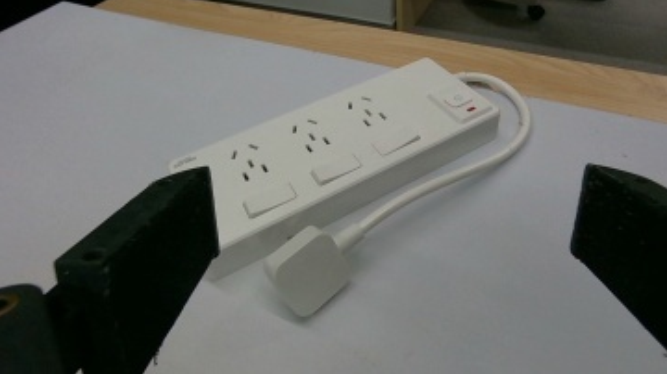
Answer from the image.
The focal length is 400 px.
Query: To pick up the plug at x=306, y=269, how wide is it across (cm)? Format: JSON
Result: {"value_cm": 3.6}
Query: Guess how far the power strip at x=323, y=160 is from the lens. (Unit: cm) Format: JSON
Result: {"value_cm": 25.7}
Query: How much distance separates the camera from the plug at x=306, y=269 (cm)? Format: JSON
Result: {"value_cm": 20.0}
